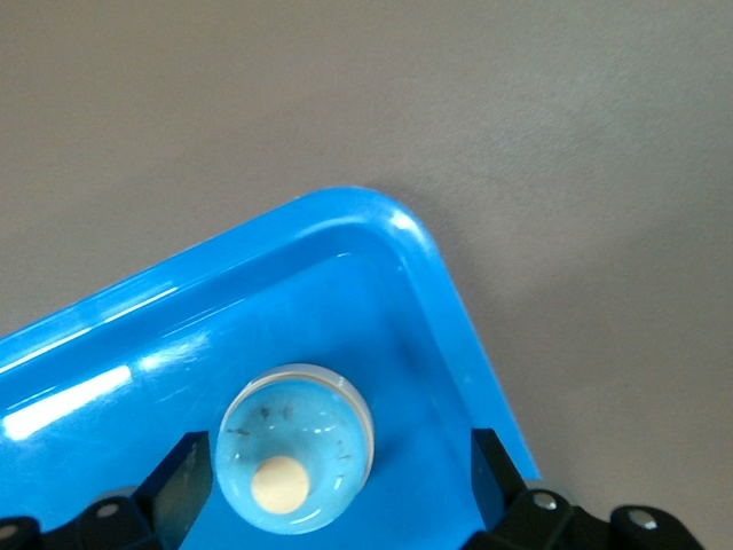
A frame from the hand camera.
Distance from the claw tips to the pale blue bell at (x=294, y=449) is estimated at 17 millimetres.
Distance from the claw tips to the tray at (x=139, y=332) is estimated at 92 millimetres.
